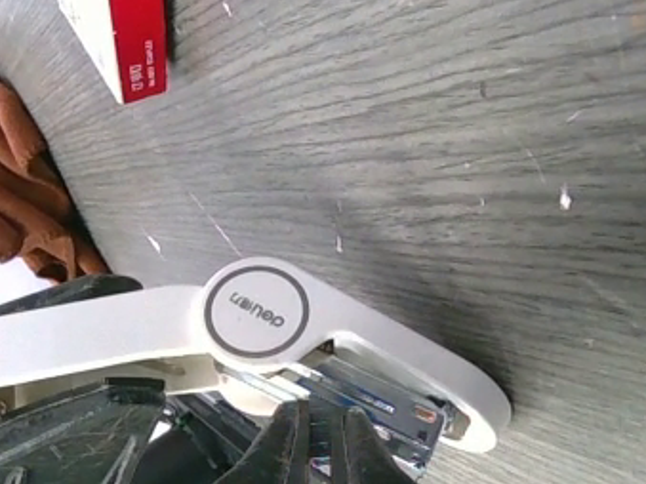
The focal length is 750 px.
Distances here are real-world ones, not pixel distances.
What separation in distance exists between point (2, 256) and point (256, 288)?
14.59 inches

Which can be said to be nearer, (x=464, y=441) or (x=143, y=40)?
(x=464, y=441)

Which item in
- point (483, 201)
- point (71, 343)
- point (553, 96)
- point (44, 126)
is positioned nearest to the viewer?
point (553, 96)

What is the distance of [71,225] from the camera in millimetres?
495

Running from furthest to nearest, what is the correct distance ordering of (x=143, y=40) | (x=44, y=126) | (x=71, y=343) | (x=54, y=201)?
1. (x=54, y=201)
2. (x=44, y=126)
3. (x=143, y=40)
4. (x=71, y=343)

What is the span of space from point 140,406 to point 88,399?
10mm

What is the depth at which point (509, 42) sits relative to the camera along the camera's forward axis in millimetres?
104

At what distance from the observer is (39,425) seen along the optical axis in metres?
0.147

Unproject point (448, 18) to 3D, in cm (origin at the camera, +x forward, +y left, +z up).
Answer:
(11.2, -1.8, 3.2)

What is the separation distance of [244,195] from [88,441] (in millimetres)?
91

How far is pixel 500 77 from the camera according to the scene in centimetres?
10.9

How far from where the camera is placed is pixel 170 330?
0.149 m

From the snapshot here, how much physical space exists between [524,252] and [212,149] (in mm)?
123

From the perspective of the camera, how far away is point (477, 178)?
12.4 centimetres

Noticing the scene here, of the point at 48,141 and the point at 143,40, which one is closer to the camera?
the point at 143,40

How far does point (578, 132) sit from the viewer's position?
10.1cm

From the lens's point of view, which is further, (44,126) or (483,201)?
(44,126)

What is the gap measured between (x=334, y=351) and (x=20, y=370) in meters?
0.062

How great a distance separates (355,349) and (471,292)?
2.6 cm

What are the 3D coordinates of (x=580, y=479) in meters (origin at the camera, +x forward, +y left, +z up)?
(0.140, -0.050, -0.046)

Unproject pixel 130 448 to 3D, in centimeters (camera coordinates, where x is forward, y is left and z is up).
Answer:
(15.8, 4.1, -4.5)

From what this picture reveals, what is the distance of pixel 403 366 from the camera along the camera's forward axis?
147 millimetres

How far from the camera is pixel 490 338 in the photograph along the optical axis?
0.143 meters
